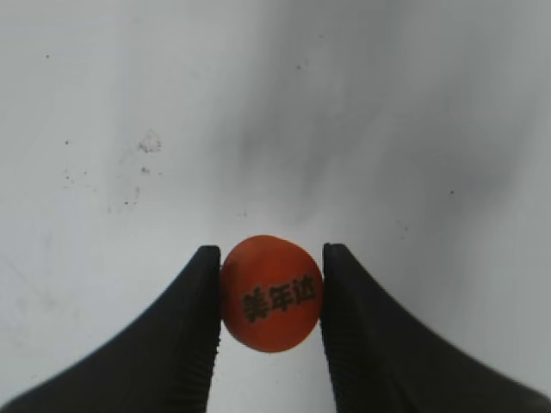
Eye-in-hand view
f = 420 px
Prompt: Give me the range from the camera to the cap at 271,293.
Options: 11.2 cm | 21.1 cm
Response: 11.2 cm

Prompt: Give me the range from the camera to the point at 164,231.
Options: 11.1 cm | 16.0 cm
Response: 16.0 cm

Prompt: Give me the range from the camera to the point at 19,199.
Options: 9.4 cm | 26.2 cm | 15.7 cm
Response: 15.7 cm

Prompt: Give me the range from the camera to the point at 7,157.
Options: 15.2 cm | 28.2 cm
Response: 15.2 cm

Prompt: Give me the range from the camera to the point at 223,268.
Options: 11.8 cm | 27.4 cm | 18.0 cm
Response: 11.8 cm

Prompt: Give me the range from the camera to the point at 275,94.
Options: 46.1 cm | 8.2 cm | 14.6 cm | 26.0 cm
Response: 14.6 cm

